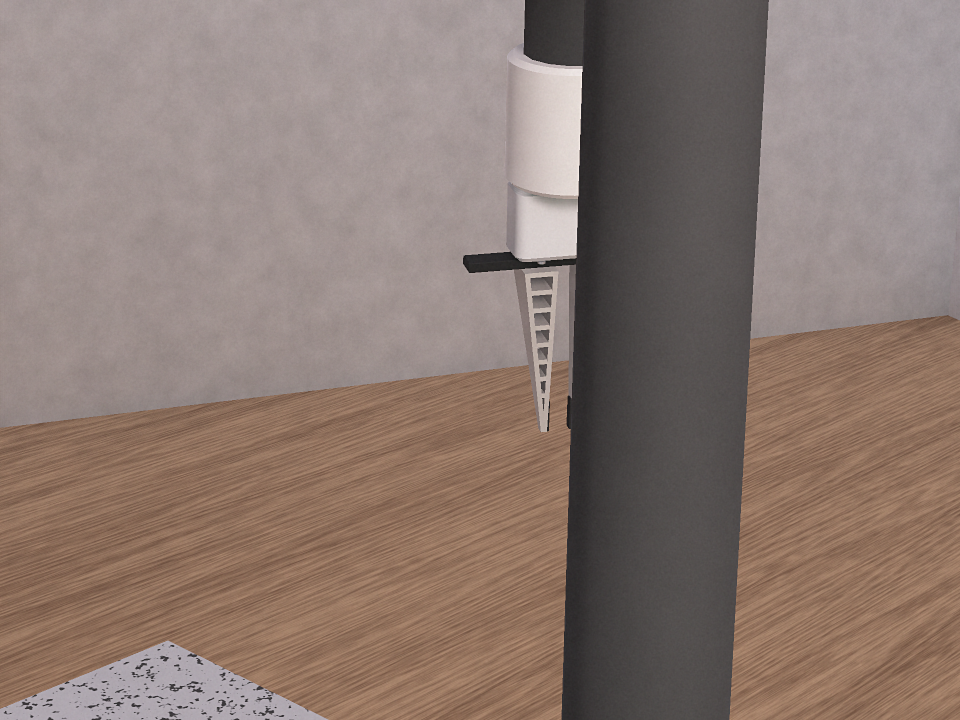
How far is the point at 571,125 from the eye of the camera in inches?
40.76

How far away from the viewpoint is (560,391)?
376.0cm

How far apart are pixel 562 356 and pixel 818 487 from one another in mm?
800

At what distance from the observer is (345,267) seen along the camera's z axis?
3685mm

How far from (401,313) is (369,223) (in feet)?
0.657

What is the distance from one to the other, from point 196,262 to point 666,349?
3063 mm

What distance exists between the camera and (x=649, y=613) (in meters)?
0.577

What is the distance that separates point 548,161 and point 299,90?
8.381 feet

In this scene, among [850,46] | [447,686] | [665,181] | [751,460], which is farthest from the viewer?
[850,46]

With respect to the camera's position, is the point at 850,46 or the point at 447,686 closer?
the point at 447,686

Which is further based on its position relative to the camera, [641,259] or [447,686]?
[447,686]

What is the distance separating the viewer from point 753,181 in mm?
562

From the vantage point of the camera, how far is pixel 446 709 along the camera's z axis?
251.5 cm

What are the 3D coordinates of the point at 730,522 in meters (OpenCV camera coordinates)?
(0.077, 0.050, 0.583)

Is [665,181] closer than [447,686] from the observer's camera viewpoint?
Yes

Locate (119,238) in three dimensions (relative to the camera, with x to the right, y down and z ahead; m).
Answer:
(-0.660, -0.222, 3.485)

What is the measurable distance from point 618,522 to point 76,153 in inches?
116.72

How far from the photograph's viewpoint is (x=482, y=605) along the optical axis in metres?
2.821

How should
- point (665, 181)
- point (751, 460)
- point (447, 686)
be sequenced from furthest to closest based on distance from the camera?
point (751, 460) > point (447, 686) > point (665, 181)

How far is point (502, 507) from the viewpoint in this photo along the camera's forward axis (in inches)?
125.33

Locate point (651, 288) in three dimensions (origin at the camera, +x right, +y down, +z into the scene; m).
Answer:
(0.050, -0.021, 0.554)

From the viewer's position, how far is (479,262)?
3.563 feet

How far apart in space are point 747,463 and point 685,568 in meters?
2.860
